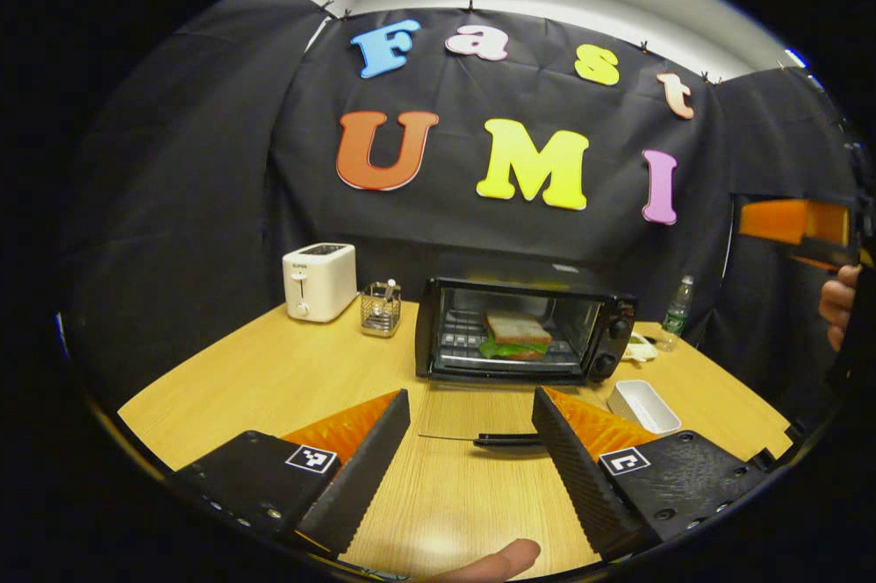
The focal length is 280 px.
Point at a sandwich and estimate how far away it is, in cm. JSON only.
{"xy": [518, 340], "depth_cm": 43.2}
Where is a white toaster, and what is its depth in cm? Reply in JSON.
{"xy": [319, 266], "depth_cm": 50.9}
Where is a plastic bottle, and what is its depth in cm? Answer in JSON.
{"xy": [681, 303], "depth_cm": 54.5}
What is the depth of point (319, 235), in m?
0.782
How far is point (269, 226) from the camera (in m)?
0.747
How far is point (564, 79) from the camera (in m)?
0.721
